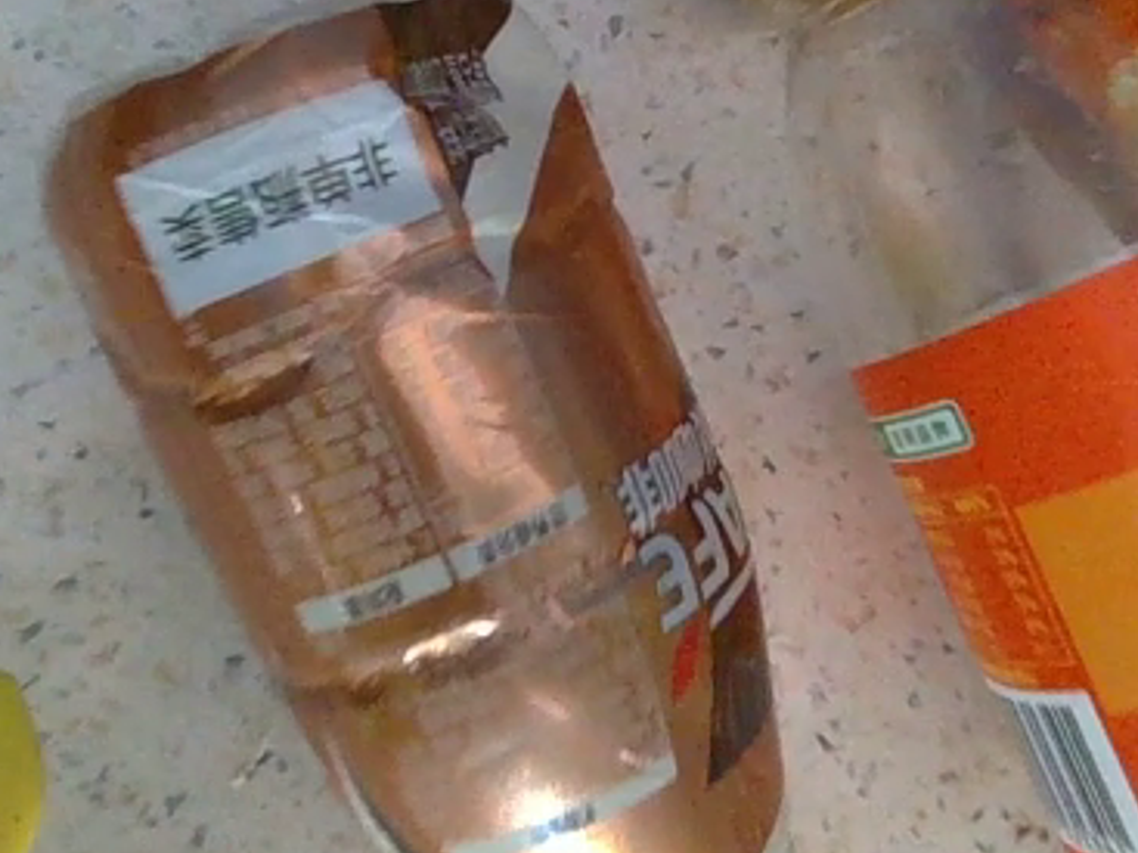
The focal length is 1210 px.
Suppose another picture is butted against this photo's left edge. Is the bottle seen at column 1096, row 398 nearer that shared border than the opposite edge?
No.
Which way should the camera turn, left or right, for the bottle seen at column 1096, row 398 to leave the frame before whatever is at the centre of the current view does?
Left.
